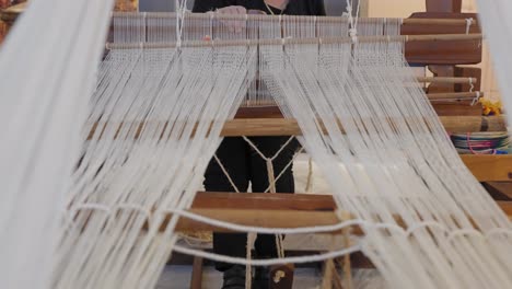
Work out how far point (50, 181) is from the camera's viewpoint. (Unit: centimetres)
approximately 203.6 centimetres
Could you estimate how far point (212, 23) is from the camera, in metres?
approximately 3.396 metres
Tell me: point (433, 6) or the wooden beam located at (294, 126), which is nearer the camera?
the wooden beam located at (294, 126)
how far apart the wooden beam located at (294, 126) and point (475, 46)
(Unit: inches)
approximately 45.0 inches
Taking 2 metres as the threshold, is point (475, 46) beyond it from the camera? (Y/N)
Y
